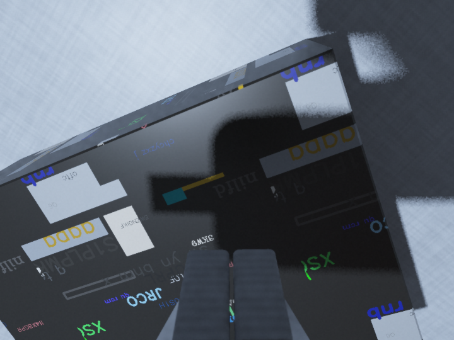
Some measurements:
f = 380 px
the box seen at <205, 189> alignment move from the tool axis: Left by 0.9cm and up by 0.2cm
fingertip line-up move for the spot at <341, 194>: Right by 4.0cm and up by 0.1cm
lateral move to align with the spot at <144, 321>: Left by 3.7cm
forward gap from the jaw tips along the gripper's axis to the box seen at <205, 189>: 4.9cm
required TCP move to reach the spot at <307, 115>: Right by 2.6cm, up by 3.0cm and forward by 4.6cm
fingers to the spot at <341, 194> forward along the approach axis: 4.5cm
